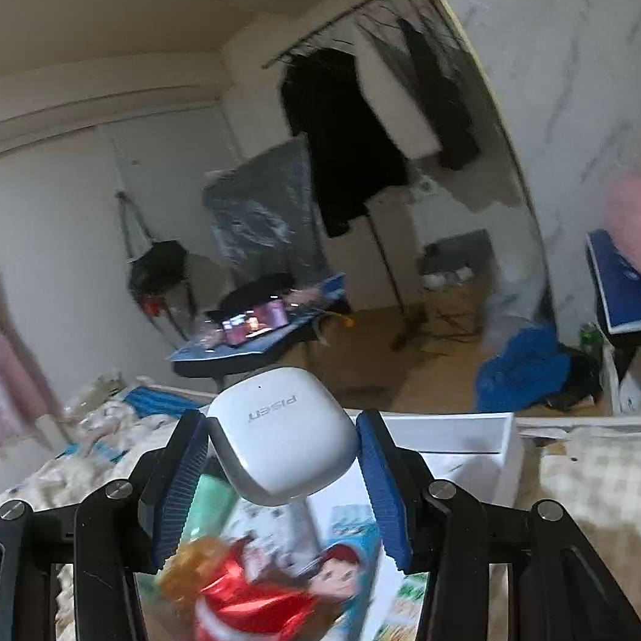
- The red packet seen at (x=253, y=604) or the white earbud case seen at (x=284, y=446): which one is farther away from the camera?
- The red packet is deeper.
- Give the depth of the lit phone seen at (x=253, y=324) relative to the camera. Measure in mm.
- I'd estimate 923 mm.
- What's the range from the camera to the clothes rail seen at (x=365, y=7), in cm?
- Its depth is about 108.0 cm.
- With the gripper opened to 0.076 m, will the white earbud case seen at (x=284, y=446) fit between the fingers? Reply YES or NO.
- YES
